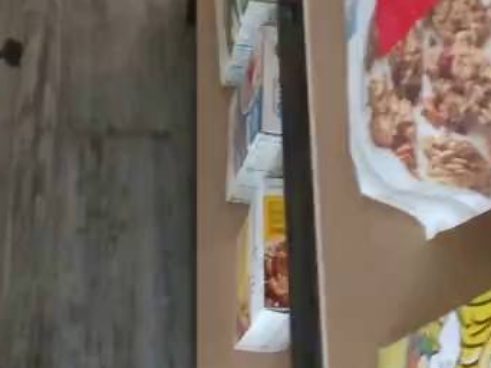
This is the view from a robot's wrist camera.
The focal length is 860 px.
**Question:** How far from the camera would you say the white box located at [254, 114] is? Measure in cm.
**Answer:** 90.3 centimetres

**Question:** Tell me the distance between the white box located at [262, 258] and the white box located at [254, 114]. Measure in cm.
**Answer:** 16.6 centimetres

